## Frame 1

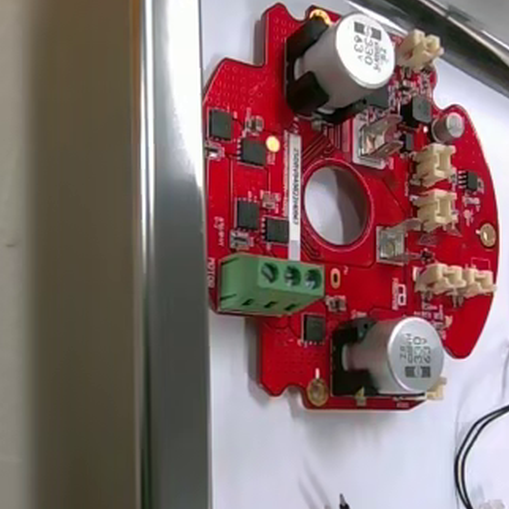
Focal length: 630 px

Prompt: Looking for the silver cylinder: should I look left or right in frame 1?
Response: Right

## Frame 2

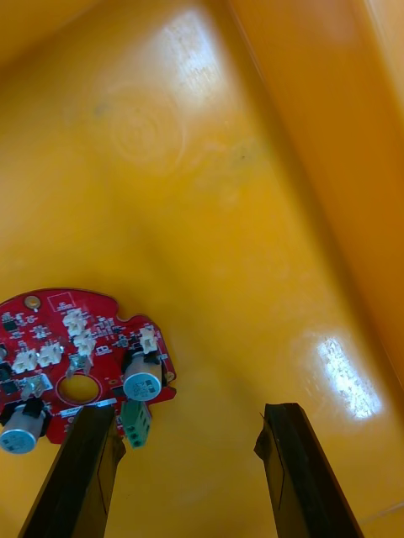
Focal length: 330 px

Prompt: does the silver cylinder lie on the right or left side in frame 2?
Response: Left

